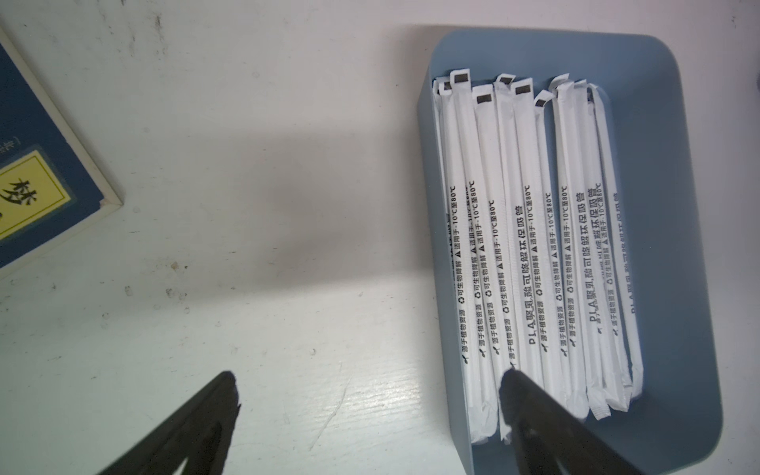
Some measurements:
Measured sideways from the fingers, the position of the blue-grey storage box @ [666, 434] is 21 cm right.
The TCP, moving up or down in the tool frame to center on the blue-grey storage box, needs to go 12 cm down.
The along-axis distance from the fingertips to the blue-grey storage box works out to 5 cm.
